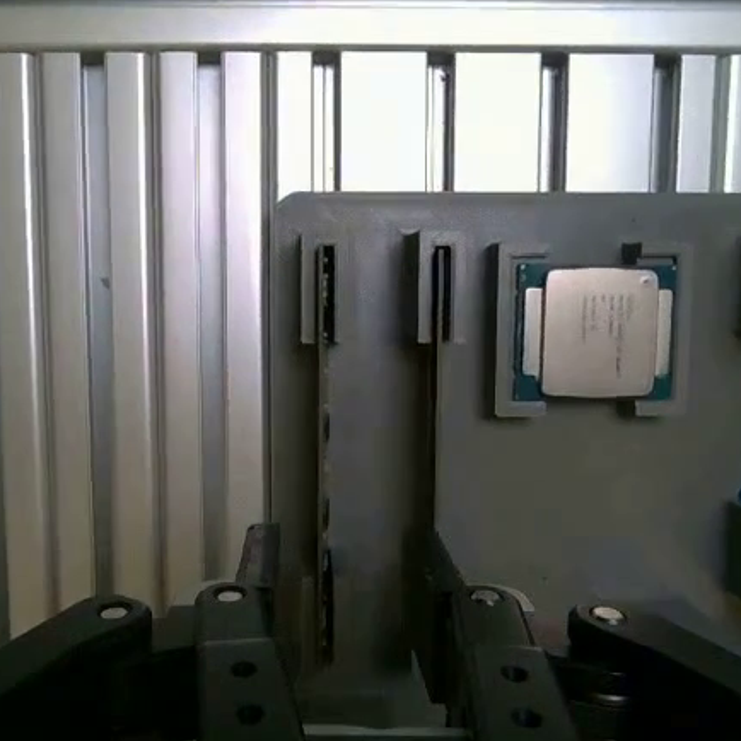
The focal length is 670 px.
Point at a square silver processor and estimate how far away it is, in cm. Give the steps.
Location: (601, 311)
Edges: (600, 268), (600, 396)
Apparent span = 396 - 268 = 128 px
True span ≈ 4.2 cm
Distance from the camera = focal length · true span / apparent span = 670 · 4.2 / 128 = 22.0 cm
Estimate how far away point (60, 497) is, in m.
0.24
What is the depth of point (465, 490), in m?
0.23
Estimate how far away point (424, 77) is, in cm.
23.2
